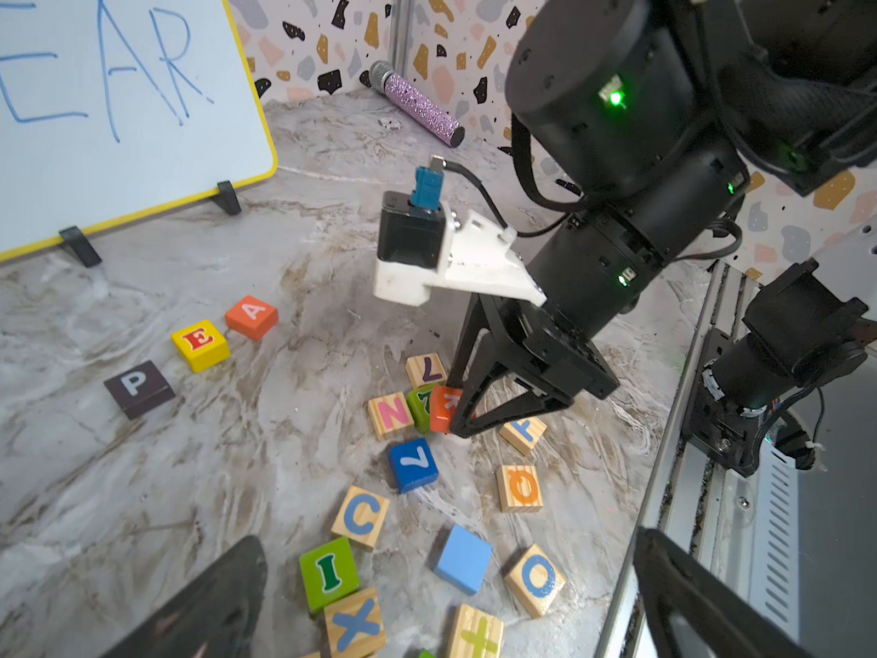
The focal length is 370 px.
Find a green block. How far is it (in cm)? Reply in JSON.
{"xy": [326, 565], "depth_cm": 22.0}
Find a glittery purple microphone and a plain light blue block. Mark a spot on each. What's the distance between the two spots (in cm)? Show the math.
Glittery purple microphone: pixel (392, 85), depth ~ 68.4 cm
Plain light blue block: pixel (465, 558), depth ~ 24.4 cm
Offset in the image plane ~ 59.1 cm
Depth offset = 68.4 - 24.4 = 44.0 cm
Distance = sqrt(offset in the image plane**2 + depth offset**2) = sqrt(59.1**2 + 44.0**2) = 73.7 cm
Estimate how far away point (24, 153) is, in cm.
28.8
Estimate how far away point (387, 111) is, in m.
0.685
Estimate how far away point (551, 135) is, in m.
0.142
